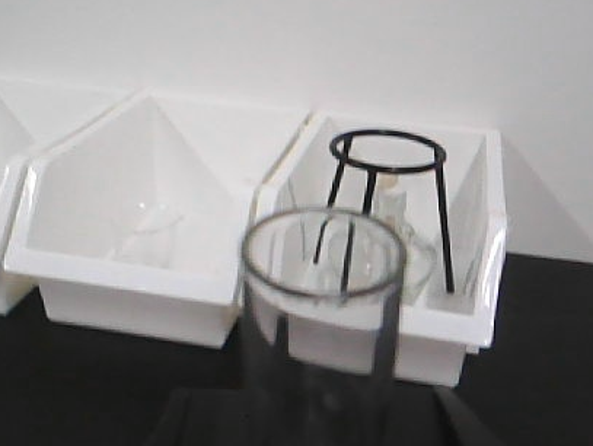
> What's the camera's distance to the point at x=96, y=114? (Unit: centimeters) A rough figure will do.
The depth is 60 centimeters.
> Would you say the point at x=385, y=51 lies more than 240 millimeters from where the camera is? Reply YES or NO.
YES.
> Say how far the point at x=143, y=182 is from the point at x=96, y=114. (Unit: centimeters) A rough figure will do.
Estimated: 7 centimeters.
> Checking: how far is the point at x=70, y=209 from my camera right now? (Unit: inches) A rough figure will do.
Looks like 21 inches.
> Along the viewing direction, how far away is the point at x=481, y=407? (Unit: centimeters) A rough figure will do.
It's 45 centimeters away.
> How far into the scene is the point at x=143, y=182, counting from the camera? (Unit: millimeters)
That's 644 millimeters.
